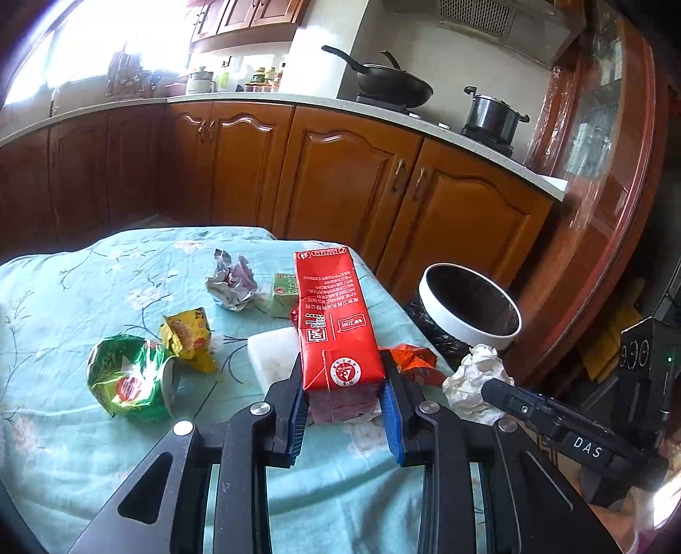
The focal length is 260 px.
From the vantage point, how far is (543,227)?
0.728 metres

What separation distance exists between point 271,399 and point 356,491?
0.151m

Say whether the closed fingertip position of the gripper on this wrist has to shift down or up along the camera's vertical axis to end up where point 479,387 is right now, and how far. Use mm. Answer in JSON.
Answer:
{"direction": "down", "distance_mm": 42}

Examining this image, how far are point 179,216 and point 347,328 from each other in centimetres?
148.9

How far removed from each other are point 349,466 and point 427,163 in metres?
0.779

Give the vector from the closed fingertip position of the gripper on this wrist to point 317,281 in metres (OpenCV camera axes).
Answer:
(-0.012, -0.039, -0.008)

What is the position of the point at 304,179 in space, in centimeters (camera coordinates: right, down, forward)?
(-13.9, -39.8, 87.4)

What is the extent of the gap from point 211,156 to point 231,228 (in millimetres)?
672

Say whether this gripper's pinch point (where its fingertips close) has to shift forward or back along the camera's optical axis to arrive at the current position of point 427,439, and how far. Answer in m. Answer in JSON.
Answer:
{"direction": "back", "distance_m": 0.064}

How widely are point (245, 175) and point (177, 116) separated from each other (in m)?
0.594

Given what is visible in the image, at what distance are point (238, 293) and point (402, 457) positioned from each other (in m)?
0.266

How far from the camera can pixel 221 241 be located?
1.376ft

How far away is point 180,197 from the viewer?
1146 mm

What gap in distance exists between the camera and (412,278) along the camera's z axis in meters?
0.912

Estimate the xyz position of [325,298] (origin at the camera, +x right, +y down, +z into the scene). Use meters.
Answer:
(-0.008, 0.003, 0.116)

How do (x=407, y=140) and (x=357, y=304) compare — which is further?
(x=407, y=140)

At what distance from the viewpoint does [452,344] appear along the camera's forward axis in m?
0.373

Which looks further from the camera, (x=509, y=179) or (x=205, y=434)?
(x=509, y=179)

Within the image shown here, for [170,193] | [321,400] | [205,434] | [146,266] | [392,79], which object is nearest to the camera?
[205,434]

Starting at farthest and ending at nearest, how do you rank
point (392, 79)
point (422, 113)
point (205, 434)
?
point (422, 113), point (392, 79), point (205, 434)

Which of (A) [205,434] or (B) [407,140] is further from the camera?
(B) [407,140]

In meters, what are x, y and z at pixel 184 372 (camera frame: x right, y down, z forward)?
(-0.155, 0.078, 0.217)

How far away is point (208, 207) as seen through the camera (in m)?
1.104

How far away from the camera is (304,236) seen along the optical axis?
99.0 cm

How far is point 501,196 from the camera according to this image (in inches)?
25.80

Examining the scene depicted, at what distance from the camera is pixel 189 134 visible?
36.97 inches

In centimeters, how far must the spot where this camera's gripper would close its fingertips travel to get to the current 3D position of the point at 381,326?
20.9
